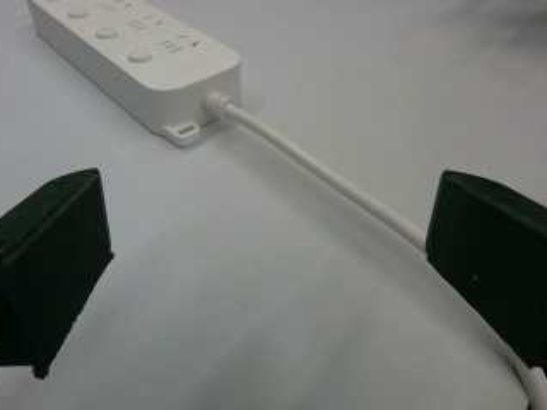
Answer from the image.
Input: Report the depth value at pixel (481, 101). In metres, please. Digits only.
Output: 0.273
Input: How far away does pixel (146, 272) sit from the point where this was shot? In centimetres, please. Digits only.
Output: 15.6
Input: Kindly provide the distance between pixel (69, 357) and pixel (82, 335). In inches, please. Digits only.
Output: 0.4
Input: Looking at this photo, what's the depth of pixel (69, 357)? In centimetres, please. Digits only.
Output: 12.9
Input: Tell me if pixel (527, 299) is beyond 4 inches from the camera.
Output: no
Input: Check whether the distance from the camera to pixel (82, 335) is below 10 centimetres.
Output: no
